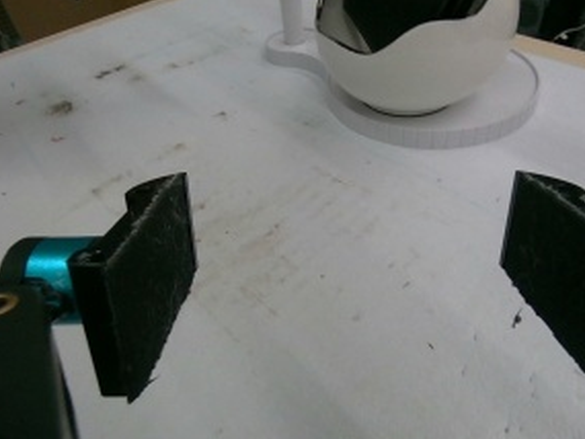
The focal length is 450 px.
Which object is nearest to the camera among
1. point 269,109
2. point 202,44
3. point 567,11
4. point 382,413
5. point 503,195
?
point 382,413

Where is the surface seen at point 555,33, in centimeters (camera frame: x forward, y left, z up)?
(139.9, -85.0, 60.0)

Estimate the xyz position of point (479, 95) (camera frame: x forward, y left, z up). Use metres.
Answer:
(0.329, -0.141, 0.093)

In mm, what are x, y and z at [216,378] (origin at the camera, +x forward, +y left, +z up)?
(207, 35, -74)

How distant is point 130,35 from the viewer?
0.53 metres

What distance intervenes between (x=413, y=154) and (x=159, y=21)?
40.1cm

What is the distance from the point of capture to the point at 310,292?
0.23 metres

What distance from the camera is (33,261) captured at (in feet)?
0.27

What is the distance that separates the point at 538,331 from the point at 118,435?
0.19m

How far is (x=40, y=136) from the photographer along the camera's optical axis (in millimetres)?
386

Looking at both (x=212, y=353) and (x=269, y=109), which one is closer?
(x=212, y=353)

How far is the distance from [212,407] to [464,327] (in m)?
0.12

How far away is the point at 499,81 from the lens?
1.119 feet

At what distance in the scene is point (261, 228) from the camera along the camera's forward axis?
27.3 cm

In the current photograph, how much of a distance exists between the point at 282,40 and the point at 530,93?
0.23m

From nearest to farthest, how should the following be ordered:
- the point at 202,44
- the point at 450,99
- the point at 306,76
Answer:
the point at 450,99 → the point at 306,76 → the point at 202,44

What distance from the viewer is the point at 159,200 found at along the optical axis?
0.10 m

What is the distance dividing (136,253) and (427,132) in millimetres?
263

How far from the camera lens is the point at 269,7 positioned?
55.0 cm

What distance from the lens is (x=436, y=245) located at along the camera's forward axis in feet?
0.81

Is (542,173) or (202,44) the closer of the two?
(542,173)

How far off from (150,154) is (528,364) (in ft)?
0.93

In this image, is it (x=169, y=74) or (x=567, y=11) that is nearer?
(x=169, y=74)
